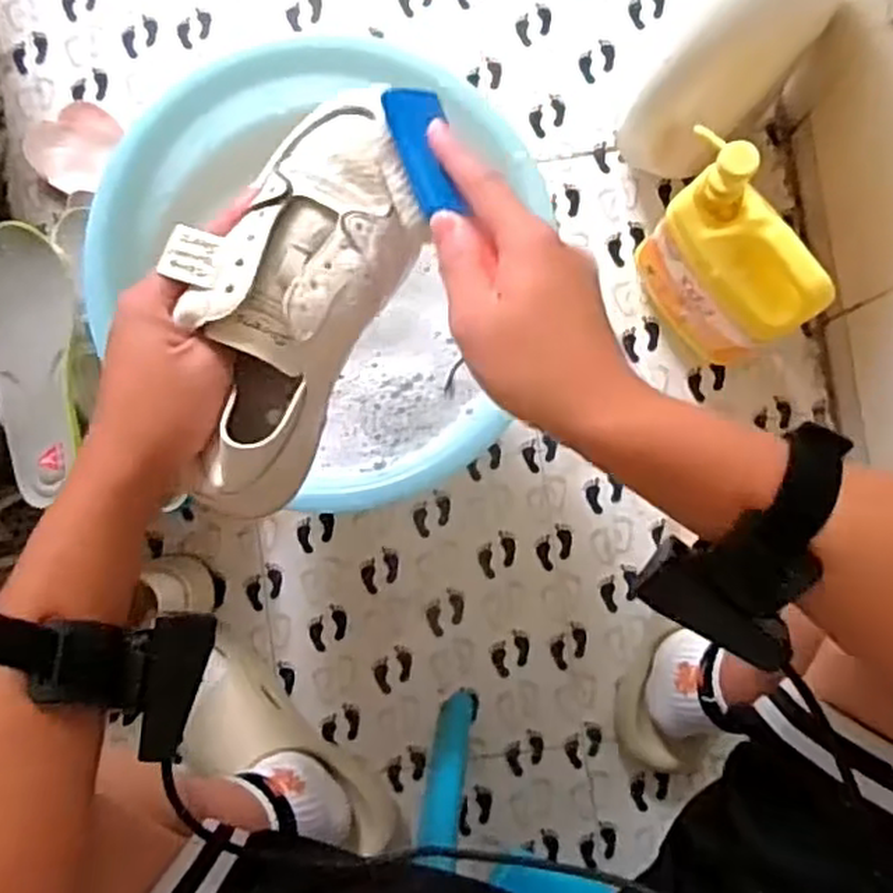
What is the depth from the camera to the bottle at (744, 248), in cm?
72.6
